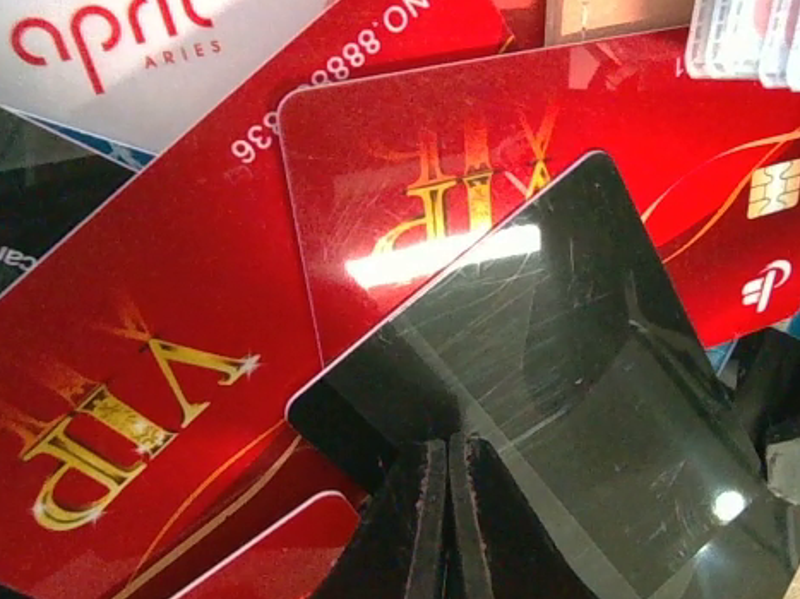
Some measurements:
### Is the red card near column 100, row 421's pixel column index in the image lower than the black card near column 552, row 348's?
yes

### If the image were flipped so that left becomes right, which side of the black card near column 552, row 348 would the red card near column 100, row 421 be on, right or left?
right

